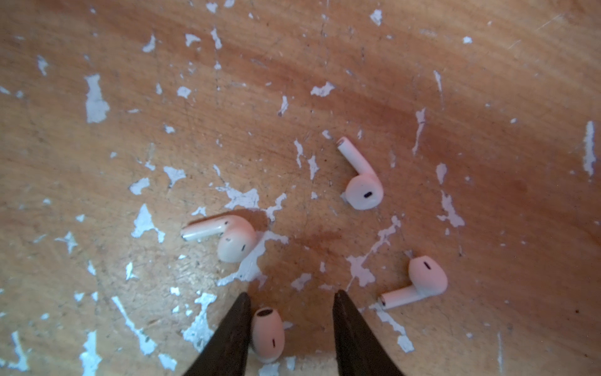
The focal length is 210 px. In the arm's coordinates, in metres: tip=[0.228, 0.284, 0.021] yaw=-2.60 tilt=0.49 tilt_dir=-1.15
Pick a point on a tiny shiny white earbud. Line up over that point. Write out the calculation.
Tiny shiny white earbud: at (238, 240)
Spot straight below the gripper: (290, 294)
Error right in the image ≈ -0.022 m
Error up in the image ≈ 0.028 m
Image right, in the arm's axes = (cos(yaw), sin(yaw)) = (cos(-2.60), sin(-2.60)) = (-0.857, -0.516)
Image up, in the arm's axes = (-sin(yaw), cos(yaw)) = (0.516, -0.857)
Move = error right × image right + error up × image up = -0.022 × (-0.857, -0.516) + 0.028 × (0.516, -0.857) = (0.033, -0.013) m
Target = tip + move = (0.228, 0.284) + (0.033, -0.013) = (0.261, 0.271) m
Length of the move = √(0.033² + (-0.013)²) = 0.035 m
Lined up before the move (within 0.02 m)? 0.035 ≥ 0.02, so no
